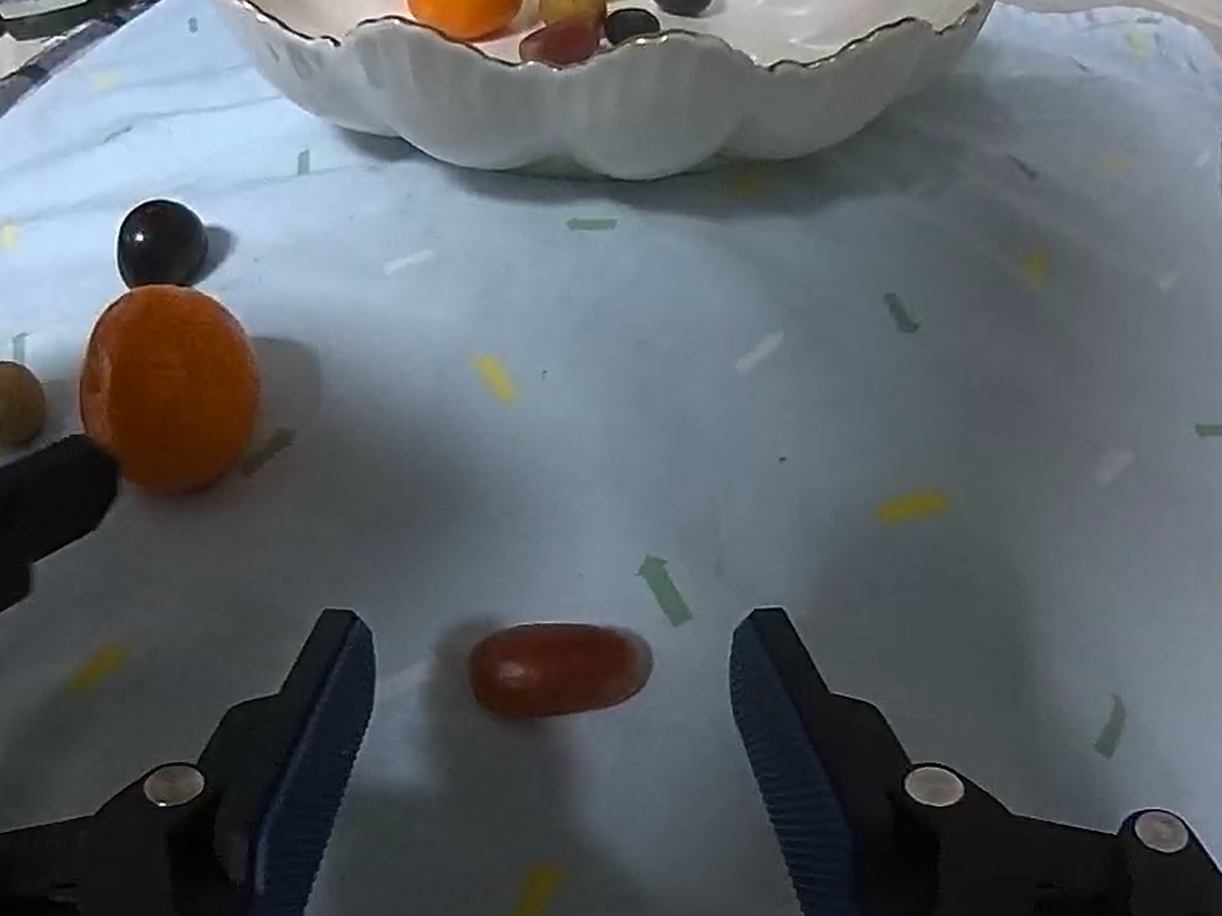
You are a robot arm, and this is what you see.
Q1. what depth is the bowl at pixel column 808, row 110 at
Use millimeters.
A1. 192

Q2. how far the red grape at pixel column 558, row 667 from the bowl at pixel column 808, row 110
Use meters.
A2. 0.146

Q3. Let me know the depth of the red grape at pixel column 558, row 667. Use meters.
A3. 0.136

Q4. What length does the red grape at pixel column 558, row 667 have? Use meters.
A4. 0.032

